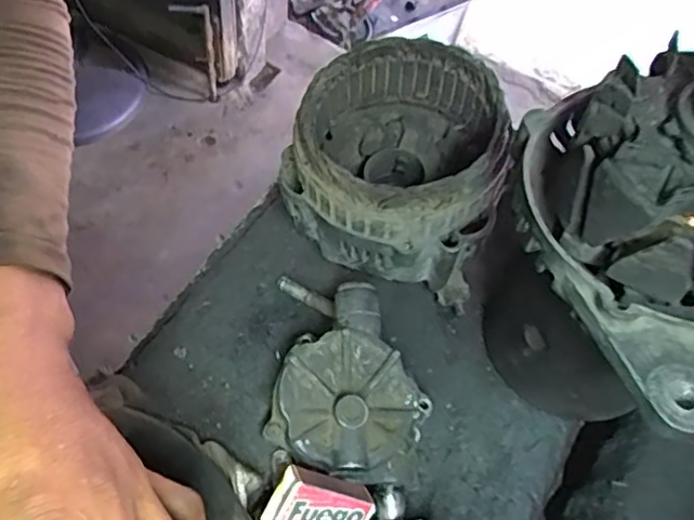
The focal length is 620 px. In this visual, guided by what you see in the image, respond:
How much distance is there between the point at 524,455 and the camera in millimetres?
399

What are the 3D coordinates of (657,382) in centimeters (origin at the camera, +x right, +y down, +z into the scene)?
(11.5, 4.6, 24.6)

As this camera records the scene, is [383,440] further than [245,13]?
No

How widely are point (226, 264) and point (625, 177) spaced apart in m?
0.280

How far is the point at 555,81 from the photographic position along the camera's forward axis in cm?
240.3

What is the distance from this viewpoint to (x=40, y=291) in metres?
0.262

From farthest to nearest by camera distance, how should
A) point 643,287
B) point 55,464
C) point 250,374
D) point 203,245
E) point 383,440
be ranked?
point 203,245
point 250,374
point 383,440
point 643,287
point 55,464

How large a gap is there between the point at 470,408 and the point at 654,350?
0.175 m

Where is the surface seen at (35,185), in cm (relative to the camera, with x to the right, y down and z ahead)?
(-14.6, -3.5, 27.8)

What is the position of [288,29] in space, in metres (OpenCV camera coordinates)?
(-0.182, -0.691, 1.878)

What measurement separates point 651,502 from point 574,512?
0.142 feet

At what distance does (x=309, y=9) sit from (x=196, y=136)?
2.064ft

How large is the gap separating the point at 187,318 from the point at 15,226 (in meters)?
0.176

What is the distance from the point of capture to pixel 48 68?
314mm

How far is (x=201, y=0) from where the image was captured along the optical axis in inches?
57.06

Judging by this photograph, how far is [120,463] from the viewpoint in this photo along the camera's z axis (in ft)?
0.777

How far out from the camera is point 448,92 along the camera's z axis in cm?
43.1

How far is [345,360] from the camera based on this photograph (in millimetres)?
360

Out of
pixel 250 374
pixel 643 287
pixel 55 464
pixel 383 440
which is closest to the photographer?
pixel 55 464

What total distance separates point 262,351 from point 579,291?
0.218m

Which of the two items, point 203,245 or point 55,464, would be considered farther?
point 203,245

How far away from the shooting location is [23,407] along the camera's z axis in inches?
8.59

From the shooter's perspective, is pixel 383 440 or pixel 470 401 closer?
pixel 383 440
